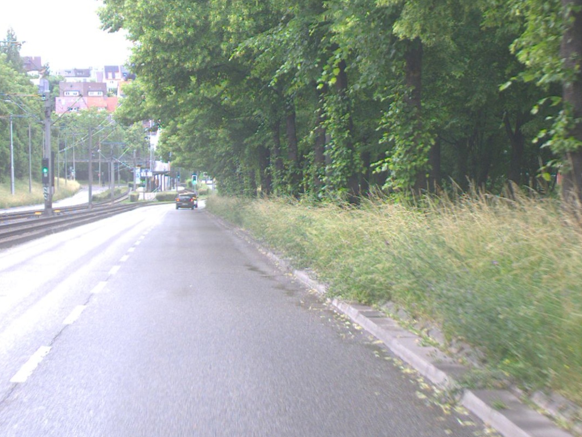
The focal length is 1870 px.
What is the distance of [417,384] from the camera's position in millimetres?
14272

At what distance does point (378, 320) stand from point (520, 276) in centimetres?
496

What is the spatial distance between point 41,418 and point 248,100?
51791 mm

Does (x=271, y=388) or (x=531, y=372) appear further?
(x=271, y=388)

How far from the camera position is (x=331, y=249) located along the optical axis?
103 feet

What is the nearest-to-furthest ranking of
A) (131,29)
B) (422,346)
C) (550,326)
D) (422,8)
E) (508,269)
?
(550,326), (508,269), (422,346), (422,8), (131,29)

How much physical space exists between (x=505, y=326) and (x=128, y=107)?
64255mm

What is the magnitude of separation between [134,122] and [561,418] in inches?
2564

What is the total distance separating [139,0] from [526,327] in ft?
123

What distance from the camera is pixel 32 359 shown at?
51.8 feet

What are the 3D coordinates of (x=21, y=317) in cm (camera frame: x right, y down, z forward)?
(-301, 110, 2080)

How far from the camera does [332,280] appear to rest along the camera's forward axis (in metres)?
26.9

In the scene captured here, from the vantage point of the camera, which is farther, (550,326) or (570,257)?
(570,257)

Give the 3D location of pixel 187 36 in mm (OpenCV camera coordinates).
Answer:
(-2589, -4505, 46539)

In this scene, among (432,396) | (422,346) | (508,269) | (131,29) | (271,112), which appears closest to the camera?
(432,396)

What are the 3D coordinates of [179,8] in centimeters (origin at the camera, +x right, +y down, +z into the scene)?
(-284, -529, 4733)

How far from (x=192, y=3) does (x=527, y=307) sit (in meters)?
35.3

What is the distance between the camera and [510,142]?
71683 mm

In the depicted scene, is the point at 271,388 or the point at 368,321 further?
the point at 368,321

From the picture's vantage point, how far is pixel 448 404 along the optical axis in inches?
508

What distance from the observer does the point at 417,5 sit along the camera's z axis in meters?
27.0

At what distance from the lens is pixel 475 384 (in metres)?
12.8

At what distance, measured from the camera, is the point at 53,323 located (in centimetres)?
1983
